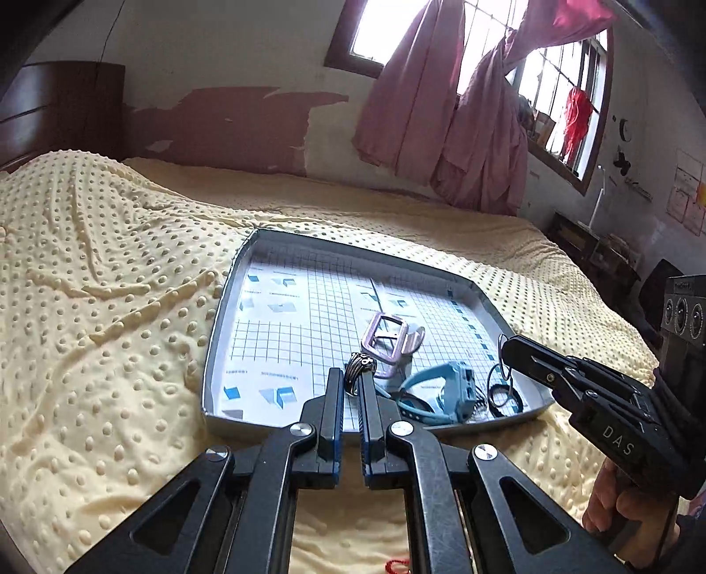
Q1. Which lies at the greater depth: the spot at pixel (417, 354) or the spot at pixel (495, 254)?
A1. the spot at pixel (495, 254)

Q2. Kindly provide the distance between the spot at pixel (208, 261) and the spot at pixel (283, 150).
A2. roughly 88.6 centimetres

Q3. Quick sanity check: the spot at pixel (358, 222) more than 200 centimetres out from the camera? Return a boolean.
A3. false

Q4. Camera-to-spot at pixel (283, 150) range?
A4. roughly 93.7 centimetres

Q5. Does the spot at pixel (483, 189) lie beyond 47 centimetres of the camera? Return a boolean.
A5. true

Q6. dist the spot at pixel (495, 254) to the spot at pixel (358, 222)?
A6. roughly 53.1 centimetres

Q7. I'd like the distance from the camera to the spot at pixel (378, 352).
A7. roughly 22.2 centimetres

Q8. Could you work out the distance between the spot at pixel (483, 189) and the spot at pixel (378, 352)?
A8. roughly 124.2 centimetres

